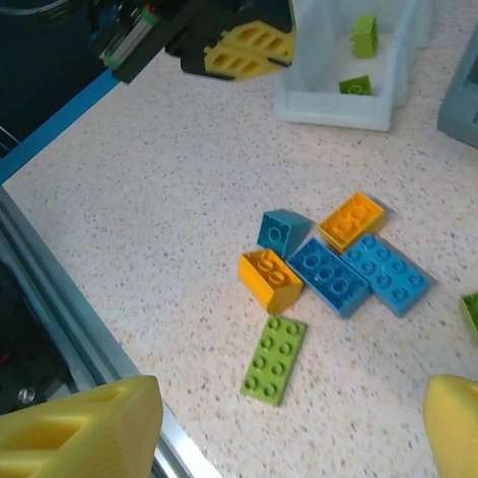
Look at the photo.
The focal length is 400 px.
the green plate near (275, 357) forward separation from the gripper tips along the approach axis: 16.6cm
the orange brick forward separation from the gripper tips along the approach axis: 20.4cm
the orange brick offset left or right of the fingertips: 1.4cm left
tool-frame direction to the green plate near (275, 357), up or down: down
